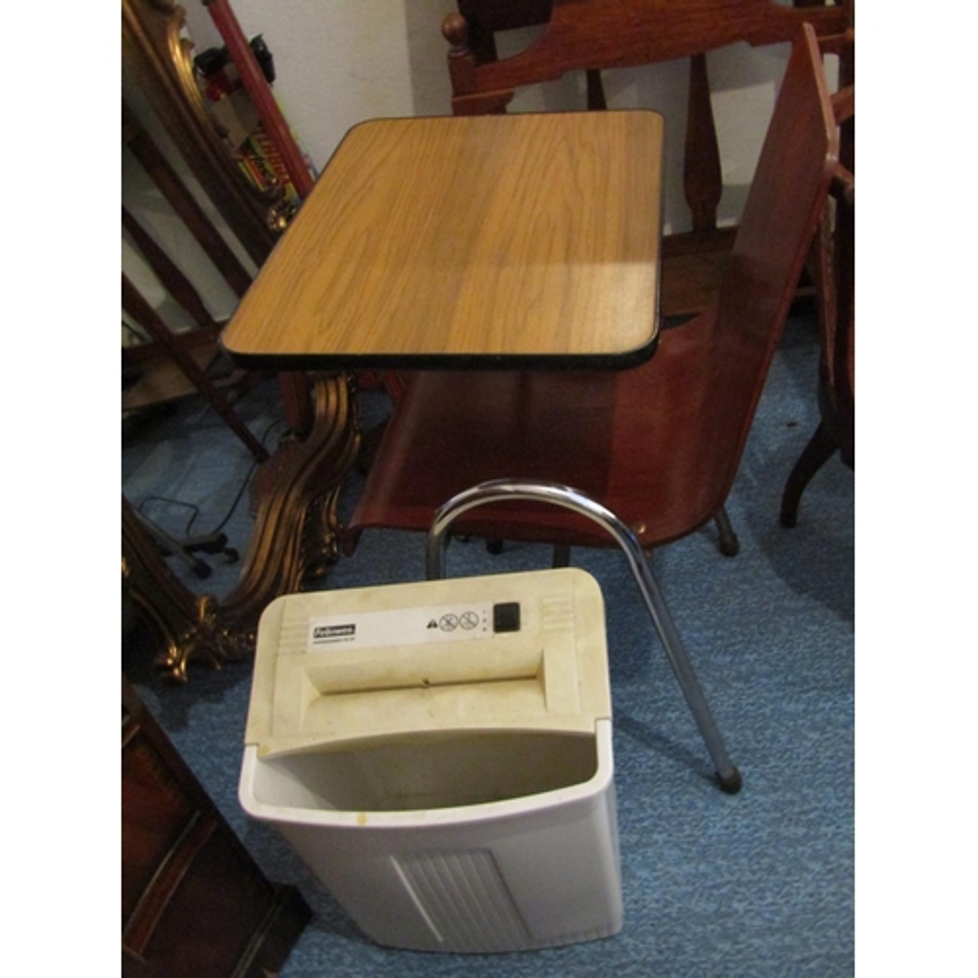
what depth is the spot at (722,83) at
1.862 metres

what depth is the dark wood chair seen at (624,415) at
1.310 metres

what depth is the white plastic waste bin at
1.128 metres

